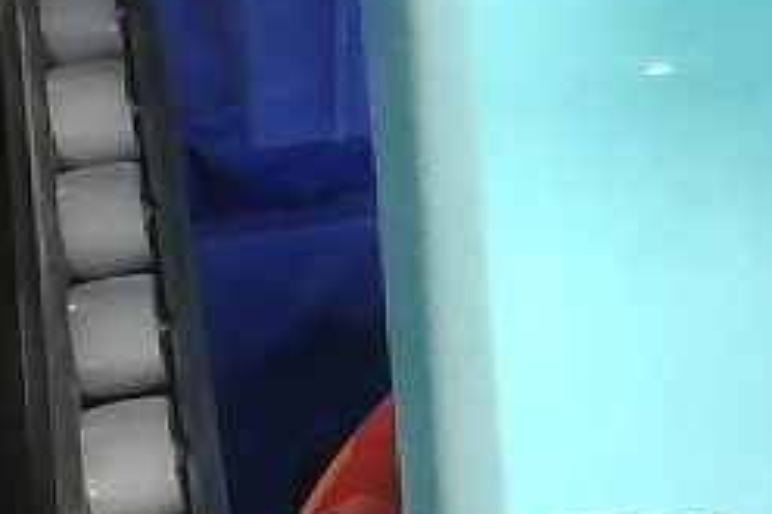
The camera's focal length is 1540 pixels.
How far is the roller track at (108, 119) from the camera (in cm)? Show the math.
Actual size: about 3.9 cm
Opposite edges: (20, 132), (165, 112)
Size in pixels = sqrt((165 - 20)^2 + (132 - 112)^2) = 146 px
Distance = focal length * actual size / size in pixels = 1540 * 3.9 / 146 = 41.1 cm
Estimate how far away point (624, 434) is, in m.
0.217
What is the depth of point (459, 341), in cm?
10.9
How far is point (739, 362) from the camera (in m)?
0.218
